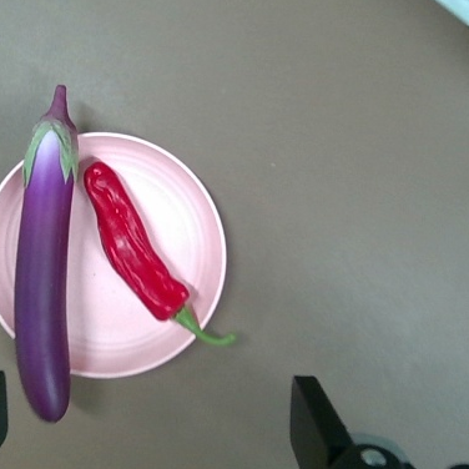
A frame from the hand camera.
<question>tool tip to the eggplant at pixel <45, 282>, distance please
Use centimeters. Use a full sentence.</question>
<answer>The distance from the fingertips to the eggplant at pixel <45, 282> is 21.0 cm.</answer>
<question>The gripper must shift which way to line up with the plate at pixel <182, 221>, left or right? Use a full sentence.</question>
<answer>For alignment with the plate at pixel <182, 221>, the direction of travel is right.</answer>
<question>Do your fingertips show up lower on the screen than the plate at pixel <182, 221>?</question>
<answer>Yes.</answer>
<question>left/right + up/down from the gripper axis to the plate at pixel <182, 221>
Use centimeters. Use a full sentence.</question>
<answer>To line the gripper up with the plate at pixel <182, 221> in its own frame, it should move 1.2 cm right and 4.0 cm up.</answer>
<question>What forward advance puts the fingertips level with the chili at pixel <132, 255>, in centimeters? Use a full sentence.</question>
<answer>Measured along the approach axis, the fingertips are short of the chili at pixel <132, 255> by 21.7 cm.</answer>
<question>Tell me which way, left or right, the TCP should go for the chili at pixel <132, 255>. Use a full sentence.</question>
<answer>With respect to the fingers, the chili at pixel <132, 255> is located on the left.</answer>
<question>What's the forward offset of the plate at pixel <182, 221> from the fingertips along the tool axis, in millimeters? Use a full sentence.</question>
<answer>Projected onto the approach axis, the distance from the fingertips to the plate at pixel <182, 221> comes to 241 mm.</answer>
